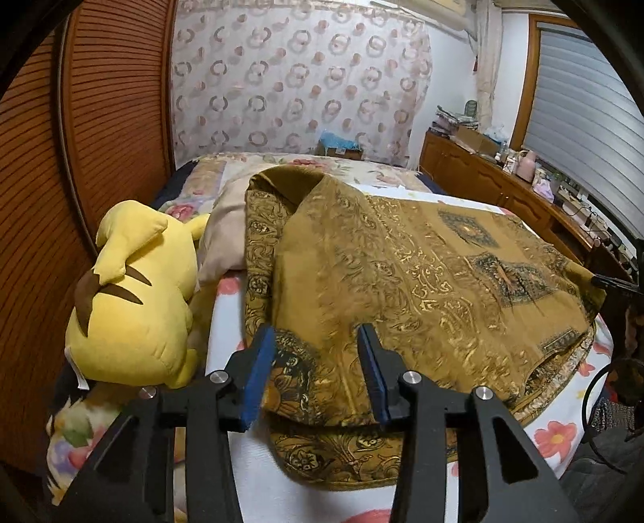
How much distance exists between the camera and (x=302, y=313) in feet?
0.570

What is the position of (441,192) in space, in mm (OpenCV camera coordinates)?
(722, -453, 1250)

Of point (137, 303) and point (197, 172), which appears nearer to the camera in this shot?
point (137, 303)

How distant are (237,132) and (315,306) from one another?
2008 millimetres

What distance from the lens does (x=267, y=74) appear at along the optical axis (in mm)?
1433

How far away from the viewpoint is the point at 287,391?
123mm

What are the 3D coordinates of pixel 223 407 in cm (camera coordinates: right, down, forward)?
(-2.9, 4.3, 6.6)

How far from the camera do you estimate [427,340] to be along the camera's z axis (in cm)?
18.5

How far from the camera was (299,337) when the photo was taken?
0.158m

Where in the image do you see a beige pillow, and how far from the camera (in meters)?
(223,241), 0.232 meters

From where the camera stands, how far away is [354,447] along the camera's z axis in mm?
118

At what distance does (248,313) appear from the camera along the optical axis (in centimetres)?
17.8

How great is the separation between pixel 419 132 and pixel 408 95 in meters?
0.392

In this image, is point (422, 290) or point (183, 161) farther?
point (183, 161)

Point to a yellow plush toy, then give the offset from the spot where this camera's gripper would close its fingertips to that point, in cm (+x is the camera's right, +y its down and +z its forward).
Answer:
(133, 306), offset (-26.0, 1.5, 15.4)

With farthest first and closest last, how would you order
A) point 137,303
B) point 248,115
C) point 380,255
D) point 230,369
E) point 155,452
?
point 248,115
point 137,303
point 380,255
point 230,369
point 155,452

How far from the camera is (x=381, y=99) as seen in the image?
1664mm

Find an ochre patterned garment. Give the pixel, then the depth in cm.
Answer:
(403, 262), 25.2 cm

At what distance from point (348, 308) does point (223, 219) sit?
0.169 metres

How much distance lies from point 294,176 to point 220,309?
0.579ft
